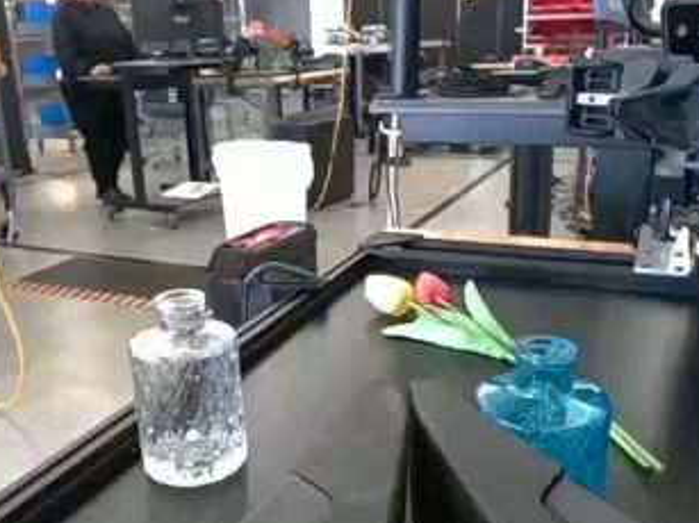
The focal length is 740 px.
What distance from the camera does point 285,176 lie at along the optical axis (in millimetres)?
3220

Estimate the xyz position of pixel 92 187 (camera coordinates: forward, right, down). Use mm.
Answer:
(5313, -1862, -532)

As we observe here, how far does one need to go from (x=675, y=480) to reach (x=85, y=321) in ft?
9.366

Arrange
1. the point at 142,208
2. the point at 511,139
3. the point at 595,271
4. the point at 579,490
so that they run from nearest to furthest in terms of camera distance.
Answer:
the point at 579,490 → the point at 595,271 → the point at 511,139 → the point at 142,208

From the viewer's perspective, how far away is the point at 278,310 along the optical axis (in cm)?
66.8

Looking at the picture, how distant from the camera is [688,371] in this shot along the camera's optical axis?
21.50 inches

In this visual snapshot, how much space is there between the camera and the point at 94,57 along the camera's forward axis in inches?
172.72

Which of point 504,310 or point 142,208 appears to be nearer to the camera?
point 504,310

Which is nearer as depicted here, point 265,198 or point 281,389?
point 281,389

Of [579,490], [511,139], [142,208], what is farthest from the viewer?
[142,208]

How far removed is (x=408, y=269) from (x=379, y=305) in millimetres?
138

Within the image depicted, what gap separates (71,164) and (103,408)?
13.342 feet

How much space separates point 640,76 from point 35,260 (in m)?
3.754

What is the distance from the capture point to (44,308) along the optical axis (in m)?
3.163

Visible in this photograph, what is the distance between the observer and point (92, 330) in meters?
2.895

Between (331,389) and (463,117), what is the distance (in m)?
0.674

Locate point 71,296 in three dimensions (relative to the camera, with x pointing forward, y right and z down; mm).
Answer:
(3280, -1246, 159)

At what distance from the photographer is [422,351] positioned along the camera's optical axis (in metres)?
0.597

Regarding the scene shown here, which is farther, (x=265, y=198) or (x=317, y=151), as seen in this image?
(x=317, y=151)

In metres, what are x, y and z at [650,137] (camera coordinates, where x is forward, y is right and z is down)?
(0.554, 0.224, -0.092)

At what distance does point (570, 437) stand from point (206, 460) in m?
0.211

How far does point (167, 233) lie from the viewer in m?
4.190

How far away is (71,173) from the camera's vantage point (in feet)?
18.878
